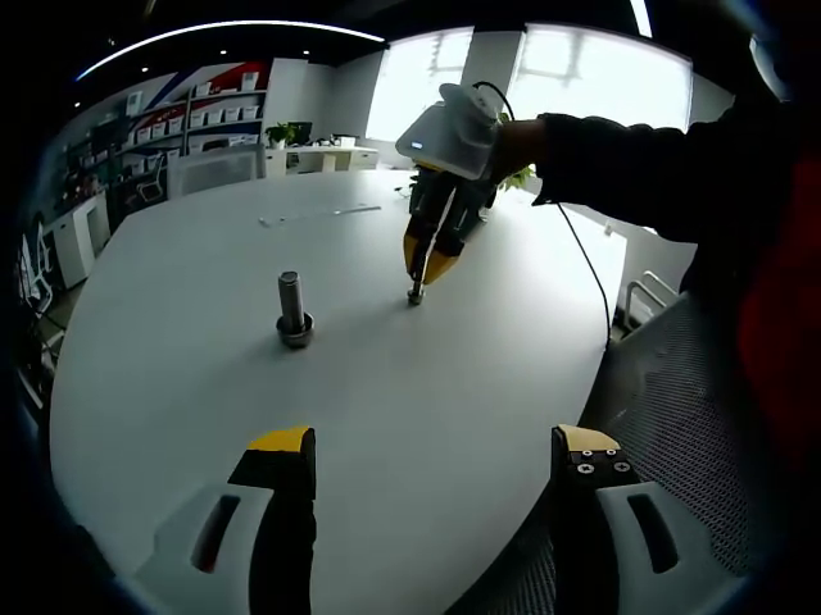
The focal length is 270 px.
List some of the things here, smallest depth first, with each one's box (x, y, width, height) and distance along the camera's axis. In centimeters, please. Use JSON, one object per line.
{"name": "white desk", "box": [51, 172, 554, 443], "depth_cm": 23.1}
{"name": "green potted plant", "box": [264, 123, 32, 27], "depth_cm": 215.4}
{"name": "white desk", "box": [266, 146, 112, 31], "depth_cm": 265.5}

